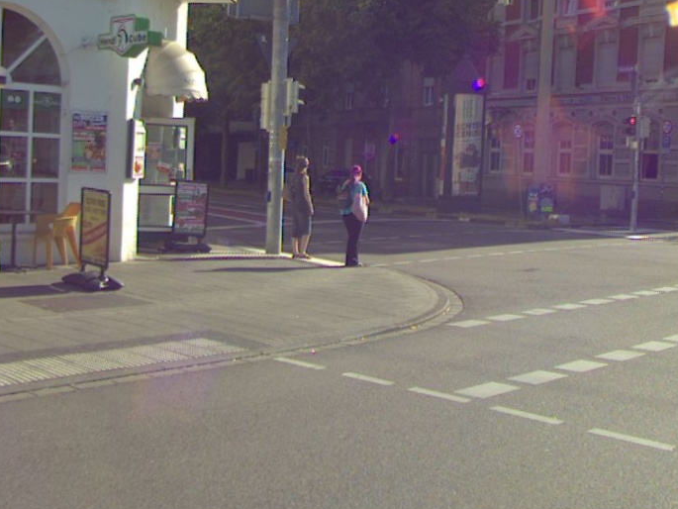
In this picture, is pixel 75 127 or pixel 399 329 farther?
pixel 75 127

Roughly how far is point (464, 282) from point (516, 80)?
36.5 m

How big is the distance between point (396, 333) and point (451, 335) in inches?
20.4

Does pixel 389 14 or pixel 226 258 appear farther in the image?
pixel 389 14

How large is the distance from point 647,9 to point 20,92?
33.1m

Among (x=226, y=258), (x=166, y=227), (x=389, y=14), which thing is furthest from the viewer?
(x=389, y=14)

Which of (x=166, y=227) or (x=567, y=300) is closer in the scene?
(x=567, y=300)

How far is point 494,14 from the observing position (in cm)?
4053

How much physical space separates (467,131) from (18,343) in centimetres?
2735

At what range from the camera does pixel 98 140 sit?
14.0 m

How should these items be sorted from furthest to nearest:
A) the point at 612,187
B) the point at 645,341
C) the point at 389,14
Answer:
the point at 612,187 → the point at 389,14 → the point at 645,341

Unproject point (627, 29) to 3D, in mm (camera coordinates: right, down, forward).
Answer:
(12257, -9247, 41987)

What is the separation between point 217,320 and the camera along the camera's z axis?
9225 mm

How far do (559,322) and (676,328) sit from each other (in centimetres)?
111

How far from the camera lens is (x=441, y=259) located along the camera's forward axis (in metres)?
16.5

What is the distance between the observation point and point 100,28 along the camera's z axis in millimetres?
13785

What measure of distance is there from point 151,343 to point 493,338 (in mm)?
3037

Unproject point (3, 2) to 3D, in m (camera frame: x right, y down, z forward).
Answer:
(-4.51, -3.25, 12.80)

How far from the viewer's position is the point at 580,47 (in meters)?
44.3

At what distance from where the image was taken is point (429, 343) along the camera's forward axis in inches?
338

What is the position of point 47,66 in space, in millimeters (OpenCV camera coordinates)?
(-4298, -2648, 14119)

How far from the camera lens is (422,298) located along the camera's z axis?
11406mm

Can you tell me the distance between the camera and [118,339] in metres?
8.11
